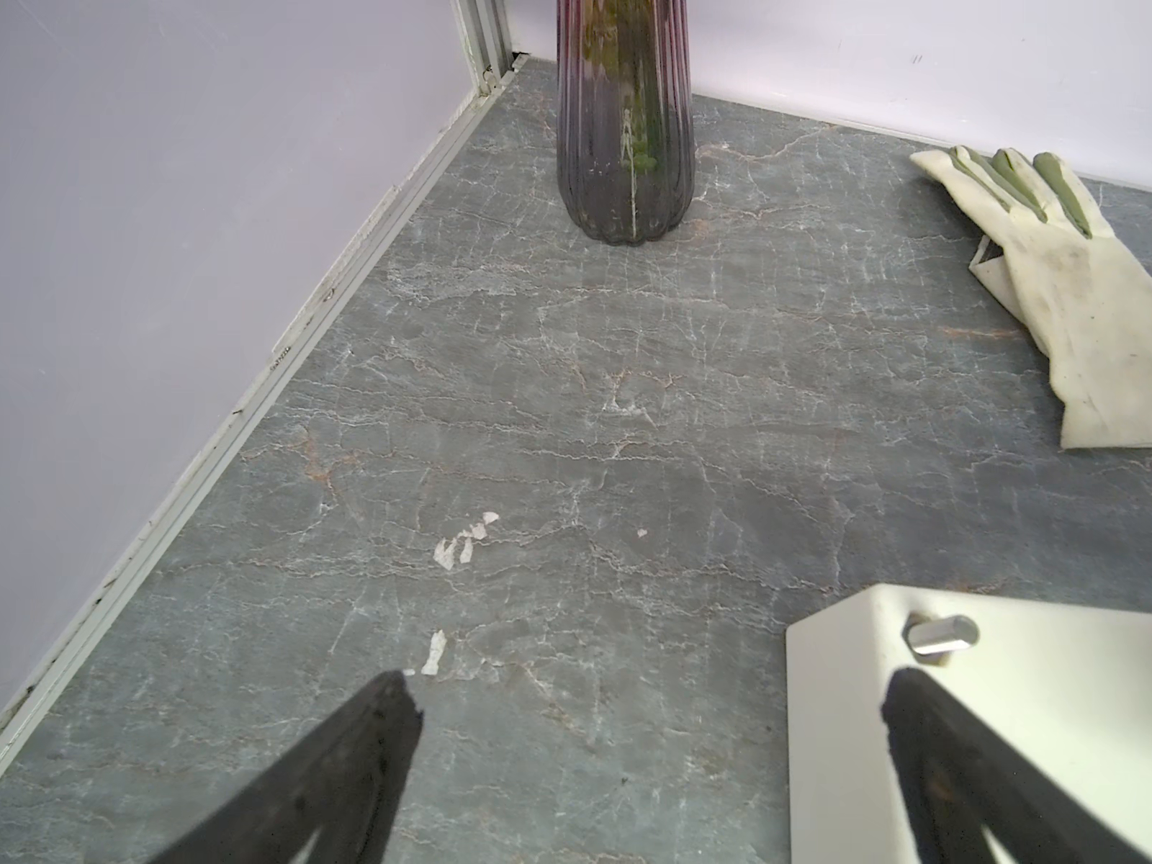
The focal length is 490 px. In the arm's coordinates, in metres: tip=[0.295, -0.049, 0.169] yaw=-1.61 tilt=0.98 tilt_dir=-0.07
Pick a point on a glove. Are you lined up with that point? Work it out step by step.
Glove: at (1143, 388)
Going straight down, the gripper lands at: (626, 708)
Gap right in the image ≈ 0.328 m
Gap up in the image ≈ 0.165 m
Image right, in the arm's axes = (cos(yaw), sin(yaw)) = (cos(-1.61), sin(-1.61)) = (-0.039, -0.999)
Image up, in the arm's axes = (-sin(yaw), cos(yaw)) = (0.999, -0.039)
Move = gap right × image right + gap up × image up = 0.328 × (-0.039, -0.999) + 0.165 × (0.999, -0.039) = (0.152, -0.334) m
Target = tip + move = (0.295, -0.049) + (0.152, -0.334) = (0.447, -0.383) m
Length of the move = √(0.152² + (-0.334)²) = 0.367 m
Lined up (within 0.02 m)? 0.367 ≥ 0.02, so no
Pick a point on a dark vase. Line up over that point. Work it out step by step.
Dark vase: at (625, 136)
Going straight down, the gripper lands at: (626, 708)
Gap right in the image ≈ -0.003 m
Gap up in the image ≈ 0.308 m
Image right, in the arm's axes = (cos(yaw), sin(yaw)) = (cos(-1.61), sin(-1.61)) = (-0.039, -0.999)
Image up, in the arm's axes = (-sin(yaw), cos(yaw)) = (0.999, -0.039)
Move = gap right × image right + gap up × image up = -0.003 × (-0.039, -0.999) + 0.308 × (0.999, -0.039) = (0.308, -0.009) m
Target = tip + move = (0.295, -0.049) + (0.308, -0.009) = (0.603, -0.058) m
Length of the move = √(0.308² + (-0.009)²) = 0.308 m
Lined up before moving (within 0.02 m)? 0.308 ≥ 0.02, so no
